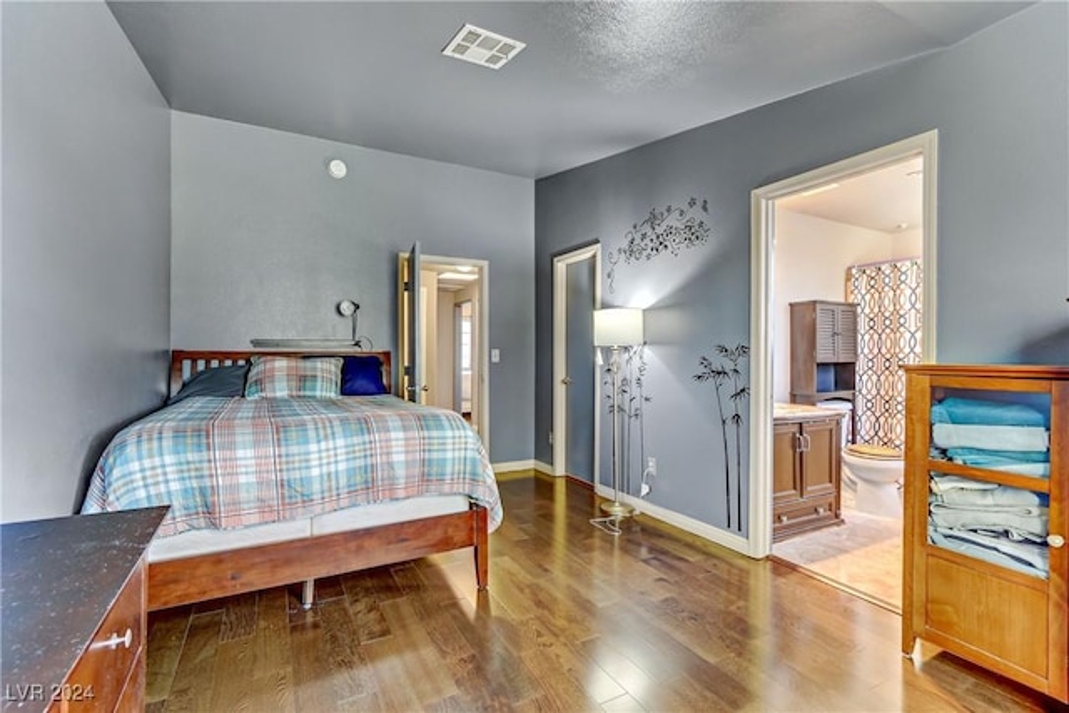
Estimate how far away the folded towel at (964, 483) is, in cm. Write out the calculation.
Opposite edges: (929, 483), (1001, 486)
Actual size: about 26.3 cm
Size in the image = sqrt((1001 - 929)^2 + (486 - 483)^2) = 72 px
Focal length: about 520 px
Depth = focal length * actual size / size in the image = 520 * 26.3 / 72 = 189.9 cm
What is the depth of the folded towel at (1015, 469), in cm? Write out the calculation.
Opposite edges: (987, 469), (1049, 469)
Actual size: about 20.4 cm
Size in the image = 1049 - 987 = 62 px
Depth = focal length * actual size / size in the image = 520 * 20.4 / 62 = 171.1 cm
